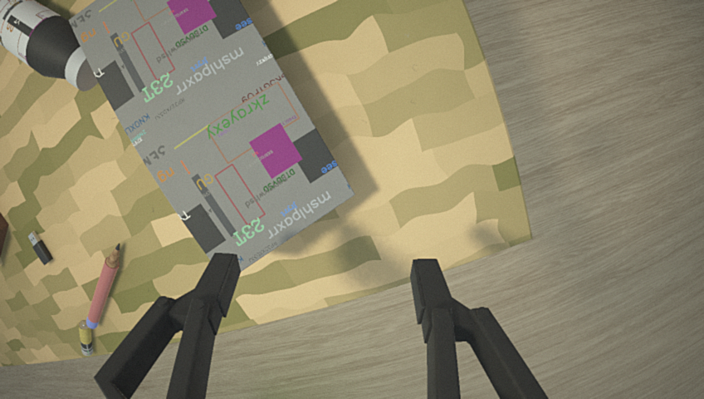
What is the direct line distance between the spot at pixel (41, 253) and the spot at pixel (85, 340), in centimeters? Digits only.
10.8

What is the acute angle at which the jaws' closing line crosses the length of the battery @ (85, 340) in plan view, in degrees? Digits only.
67

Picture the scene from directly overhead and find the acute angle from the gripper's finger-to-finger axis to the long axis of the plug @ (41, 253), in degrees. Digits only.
62

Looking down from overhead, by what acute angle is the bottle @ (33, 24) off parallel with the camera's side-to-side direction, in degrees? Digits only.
32

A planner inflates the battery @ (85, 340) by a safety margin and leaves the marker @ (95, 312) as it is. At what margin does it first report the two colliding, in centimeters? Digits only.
1.1

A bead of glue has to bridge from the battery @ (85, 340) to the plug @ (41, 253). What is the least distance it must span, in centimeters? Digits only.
7.2

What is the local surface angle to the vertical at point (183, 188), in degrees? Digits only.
65

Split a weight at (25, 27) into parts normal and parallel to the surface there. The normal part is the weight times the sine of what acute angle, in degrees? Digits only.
64

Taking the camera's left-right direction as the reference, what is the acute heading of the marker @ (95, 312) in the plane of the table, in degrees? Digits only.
51

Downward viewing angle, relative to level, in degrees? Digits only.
68

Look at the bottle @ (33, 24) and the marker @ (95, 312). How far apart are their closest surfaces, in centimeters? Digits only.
12.7

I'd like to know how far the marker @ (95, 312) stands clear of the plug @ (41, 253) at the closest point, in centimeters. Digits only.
6.3

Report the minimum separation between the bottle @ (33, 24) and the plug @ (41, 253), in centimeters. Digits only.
17.4

